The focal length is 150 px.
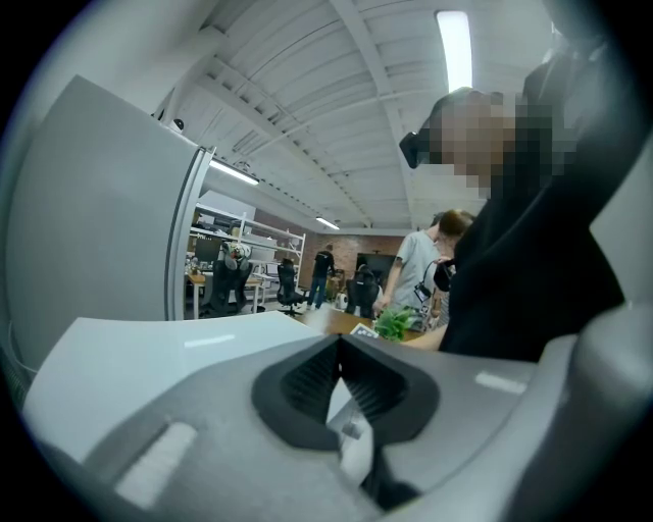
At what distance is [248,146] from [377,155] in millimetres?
2010

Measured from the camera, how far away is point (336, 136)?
1714 mm

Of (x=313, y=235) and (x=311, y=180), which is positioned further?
(x=313, y=235)

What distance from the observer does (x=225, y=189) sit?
8.777ft

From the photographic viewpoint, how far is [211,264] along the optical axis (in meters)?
1.984

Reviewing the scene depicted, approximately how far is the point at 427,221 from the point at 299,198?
3.717 m

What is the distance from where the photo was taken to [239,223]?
294.3 centimetres

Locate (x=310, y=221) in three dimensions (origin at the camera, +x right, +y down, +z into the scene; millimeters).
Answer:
(-644, -1237, 4902)

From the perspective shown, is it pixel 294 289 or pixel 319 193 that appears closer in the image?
pixel 294 289

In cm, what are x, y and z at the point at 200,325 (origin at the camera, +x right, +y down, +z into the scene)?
(-24.1, 12.3, 22.3)

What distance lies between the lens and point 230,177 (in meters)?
2.638

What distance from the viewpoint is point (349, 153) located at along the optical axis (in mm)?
2031

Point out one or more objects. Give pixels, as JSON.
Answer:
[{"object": "microwave", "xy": [154, 352]}]

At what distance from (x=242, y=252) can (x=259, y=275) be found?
4.281 feet

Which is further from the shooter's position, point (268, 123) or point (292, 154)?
point (292, 154)

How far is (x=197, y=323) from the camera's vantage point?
0.225 metres

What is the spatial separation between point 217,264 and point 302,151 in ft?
6.517

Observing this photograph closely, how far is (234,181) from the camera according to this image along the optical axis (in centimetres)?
276.3
